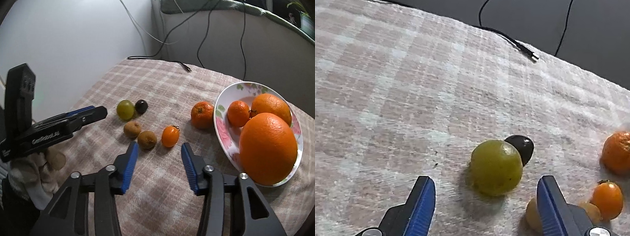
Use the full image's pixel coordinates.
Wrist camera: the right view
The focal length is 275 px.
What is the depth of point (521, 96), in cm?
25.0
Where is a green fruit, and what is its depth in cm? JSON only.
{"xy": [495, 167], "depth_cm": 15.6}
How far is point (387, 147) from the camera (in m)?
0.162
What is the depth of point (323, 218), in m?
0.115
